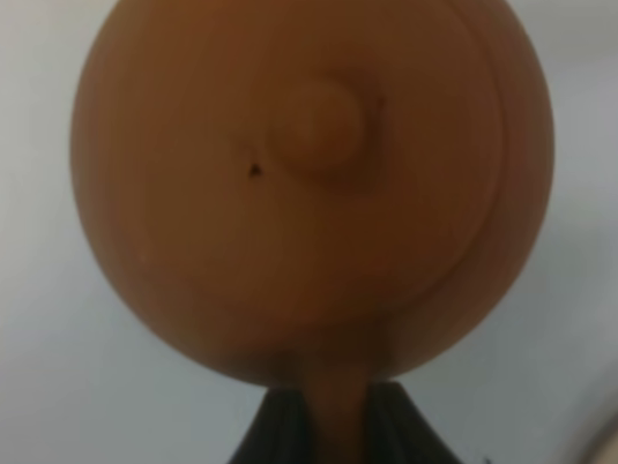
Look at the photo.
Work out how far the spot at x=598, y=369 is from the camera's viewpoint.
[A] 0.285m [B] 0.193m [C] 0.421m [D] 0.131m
A

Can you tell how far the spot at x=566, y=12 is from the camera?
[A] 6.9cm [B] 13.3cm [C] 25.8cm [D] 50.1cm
C

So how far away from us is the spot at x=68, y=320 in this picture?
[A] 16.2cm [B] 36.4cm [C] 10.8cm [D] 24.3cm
D

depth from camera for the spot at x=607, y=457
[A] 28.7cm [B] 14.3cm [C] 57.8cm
A

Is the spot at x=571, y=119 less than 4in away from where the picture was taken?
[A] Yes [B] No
B

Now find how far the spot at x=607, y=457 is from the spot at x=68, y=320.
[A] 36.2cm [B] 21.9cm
B

